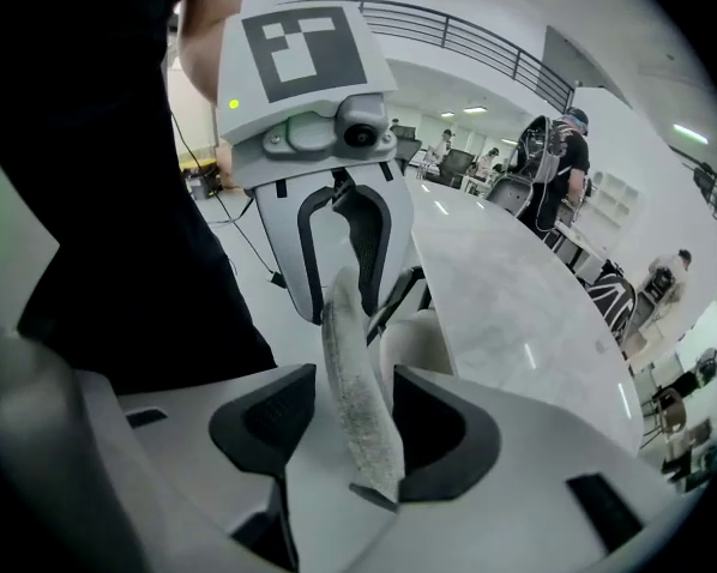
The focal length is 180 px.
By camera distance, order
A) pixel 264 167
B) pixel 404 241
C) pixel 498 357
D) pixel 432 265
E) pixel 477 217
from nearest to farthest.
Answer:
1. pixel 264 167
2. pixel 404 241
3. pixel 498 357
4. pixel 432 265
5. pixel 477 217

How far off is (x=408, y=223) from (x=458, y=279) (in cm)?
20.9

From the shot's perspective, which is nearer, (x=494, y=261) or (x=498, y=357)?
(x=498, y=357)

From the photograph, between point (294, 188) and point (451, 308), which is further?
point (451, 308)

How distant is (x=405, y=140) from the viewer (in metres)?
1.641

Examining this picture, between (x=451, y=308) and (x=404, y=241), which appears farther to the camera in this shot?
(x=451, y=308)

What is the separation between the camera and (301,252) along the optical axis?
11.4 cm

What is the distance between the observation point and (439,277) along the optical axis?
28.5cm

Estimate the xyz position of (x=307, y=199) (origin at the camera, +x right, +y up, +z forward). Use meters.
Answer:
(-0.033, 0.056, 0.107)

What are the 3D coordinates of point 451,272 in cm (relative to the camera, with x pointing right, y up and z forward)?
(16.4, 2.4, 29.9)

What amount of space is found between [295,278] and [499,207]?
1.178m

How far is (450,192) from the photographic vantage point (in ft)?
2.495

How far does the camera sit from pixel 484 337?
0.702 ft

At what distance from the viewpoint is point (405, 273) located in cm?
48.7

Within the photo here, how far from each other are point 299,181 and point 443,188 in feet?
2.986

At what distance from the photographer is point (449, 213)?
1.698 feet

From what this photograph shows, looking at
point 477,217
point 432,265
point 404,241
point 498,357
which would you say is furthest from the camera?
point 477,217

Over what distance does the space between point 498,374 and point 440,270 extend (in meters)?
0.185

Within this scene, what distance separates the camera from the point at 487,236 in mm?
454

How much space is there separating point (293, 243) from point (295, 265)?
1.5cm

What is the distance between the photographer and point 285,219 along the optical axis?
0.347 feet

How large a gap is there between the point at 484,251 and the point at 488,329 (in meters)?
0.251

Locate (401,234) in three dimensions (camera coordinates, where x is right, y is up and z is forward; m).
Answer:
(0.032, 0.039, 0.131)
